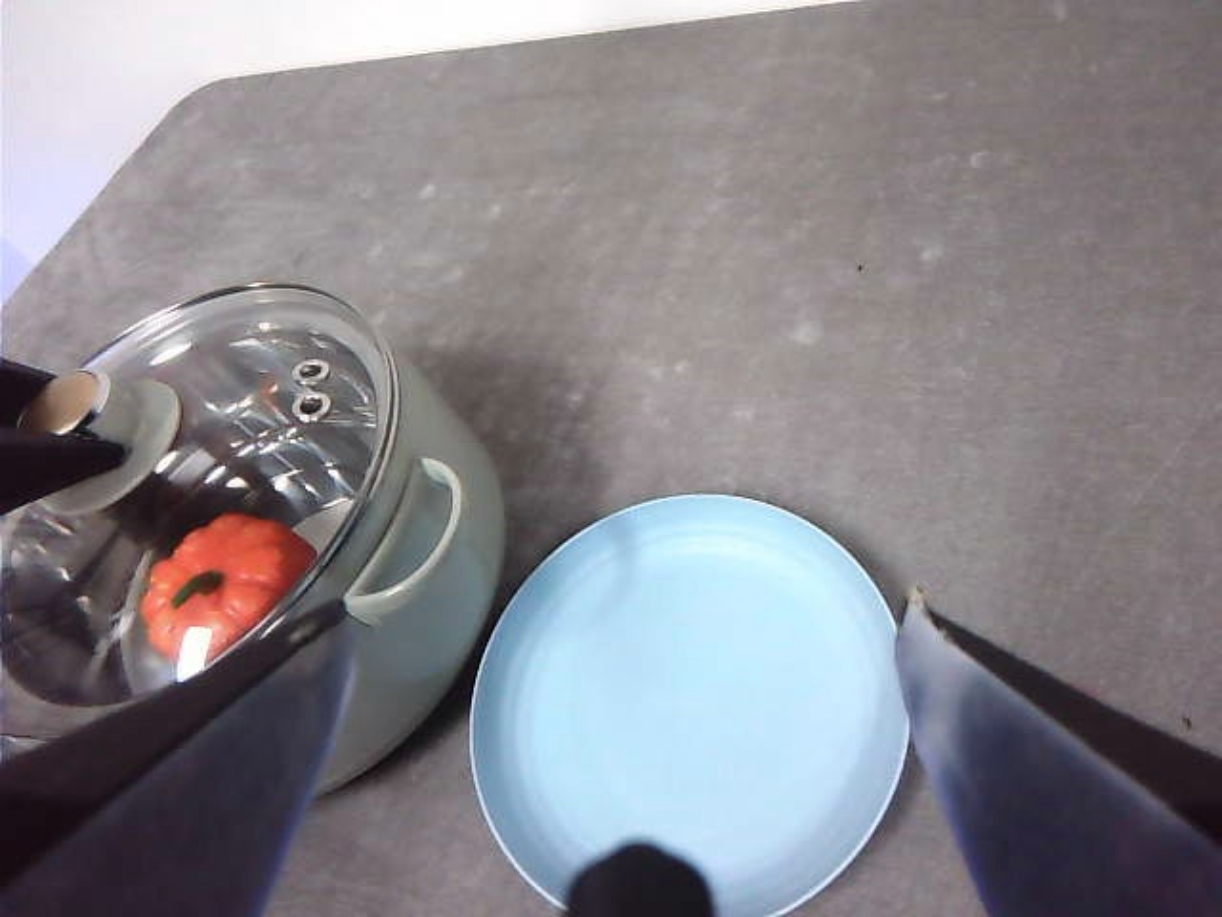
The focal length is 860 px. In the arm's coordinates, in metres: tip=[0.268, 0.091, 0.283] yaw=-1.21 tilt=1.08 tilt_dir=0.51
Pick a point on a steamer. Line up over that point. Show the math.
Steamer: at (447, 553)
Going straight down, the gripper lands: below the picture
Error right in the picture ≈ -0.114 m
Error up in the picture ≈ 0.124 m
Picture right, in the arm's axes = (cos(yaw), sin(yaw)) = (cos(-1.21), sin(-1.21)) = (0.353, -0.936)
Picture up, in the arm's axes = (-sin(yaw), cos(yaw)) = (0.936, 0.353)
Move = error right × picture right + error up × picture up = -0.114 × (0.353, -0.936) + 0.124 × (0.936, 0.353) = (0.076, 0.150) m
Goal = tip + move = (0.268, 0.091) + (0.076, 0.150) = (0.344, 0.241) m
Distance to move = √(0.076² + 0.150²) = 0.168 m
Lined up to begin with (within 0.02 m)? 0.168 ≥ 0.02, so no
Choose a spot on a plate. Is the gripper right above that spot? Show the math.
Plate: at (690, 803)
Going straight down, the gripper lands: below the picture
Error right in the picture ≈ -0.041 m
Error up in the picture ≈ 0.058 m
Picture right, in the arm's axes = (cos(yaw), sin(yaw)) = (cos(-1.21), sin(-1.21)) = (0.353, -0.936)
Picture up, in the arm's axes = (-sin(yaw), cos(yaw)) = (0.936, 0.353)
Move = error right × picture right + error up × picture up = -0.041 × (0.353, -0.936) + 0.058 × (0.936, 0.353) = (0.040, 0.059) m
Goal = tip + move = (0.268, 0.091) + (0.040, 0.059) = (0.308, 0.150) m
Distance to move = √(0.040² + 0.059²) = 0.071 m
Lined up (within 0.02 m)? 0.071 ≥ 0.02, so no
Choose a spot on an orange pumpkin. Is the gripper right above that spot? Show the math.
Orange pumpkin: at (226, 581)
Going straight down, the gripper lands: below the picture
Error right in the picture ≈ -0.231 m
Error up in the picture ≈ 0.139 m
Picture right, in the arm's axes = (cos(yaw), sin(yaw)) = (cos(-1.21), sin(-1.21)) = (0.353, -0.936)
Picture up, in the arm's axes = (-sin(yaw), cos(yaw)) = (0.936, 0.353)
Move = error right × picture right + error up × picture up = -0.231 × (0.353, -0.936) + 0.139 × (0.936, 0.353) = (0.049, 0.265) m
Goal = tip + move = (0.268, 0.091) + (0.049, 0.265) = (0.317, 0.356) m
Distance to move = √(0.049² + 0.265²) = 0.269 m
Lined up (within 0.02 m)? 0.269 ≥ 0.02, so no
